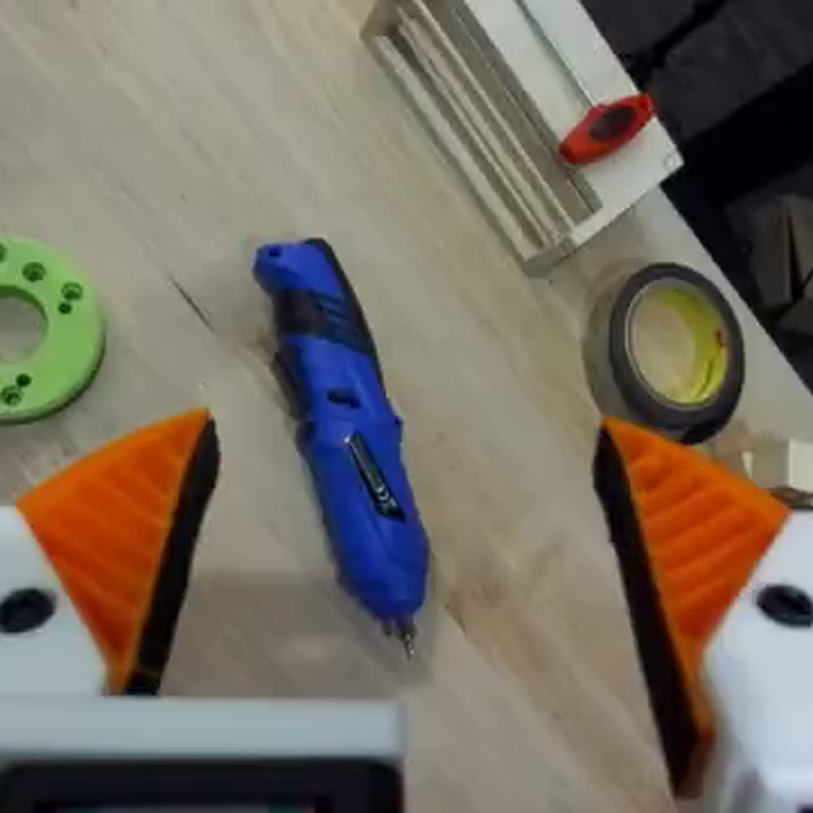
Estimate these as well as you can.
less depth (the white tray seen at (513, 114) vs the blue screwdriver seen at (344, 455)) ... The blue screwdriver
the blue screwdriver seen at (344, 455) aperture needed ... 53 mm
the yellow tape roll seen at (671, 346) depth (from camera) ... 547 mm
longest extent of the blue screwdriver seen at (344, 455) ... 227 mm
